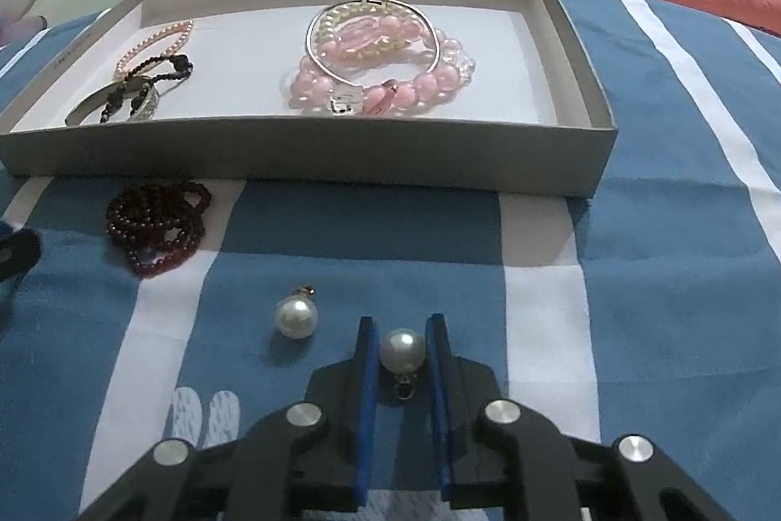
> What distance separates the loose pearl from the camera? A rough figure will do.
12 centimetres
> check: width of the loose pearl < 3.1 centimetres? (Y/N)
Y
